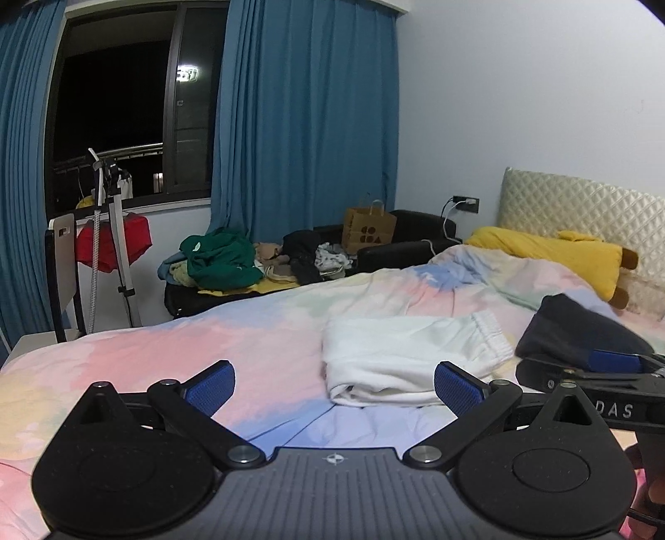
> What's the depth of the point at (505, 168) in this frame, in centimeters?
It's 141.7 cm away.
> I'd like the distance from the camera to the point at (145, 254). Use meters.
Approximately 1.624 m.
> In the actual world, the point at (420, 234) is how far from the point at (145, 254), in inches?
That's roughly 68.3 in.
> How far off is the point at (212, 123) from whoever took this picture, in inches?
Close to 67.4 in.
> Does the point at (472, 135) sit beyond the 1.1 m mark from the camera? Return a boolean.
True
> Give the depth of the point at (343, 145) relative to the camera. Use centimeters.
Around 199.0 cm.
